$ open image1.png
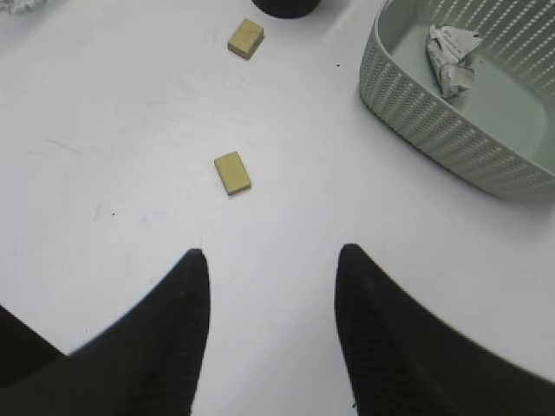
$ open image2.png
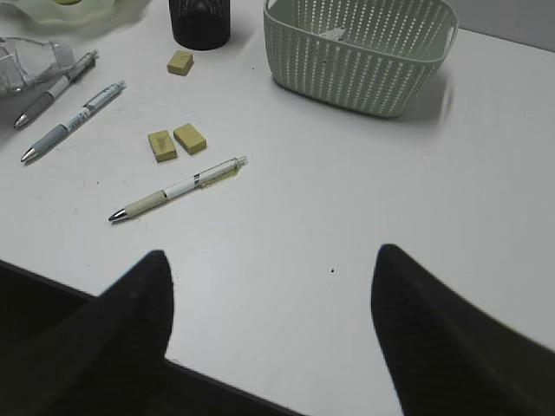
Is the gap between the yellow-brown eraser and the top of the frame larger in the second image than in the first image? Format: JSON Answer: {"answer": "yes"}
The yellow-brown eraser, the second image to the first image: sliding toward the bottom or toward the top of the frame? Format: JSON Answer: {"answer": "toward the top"}
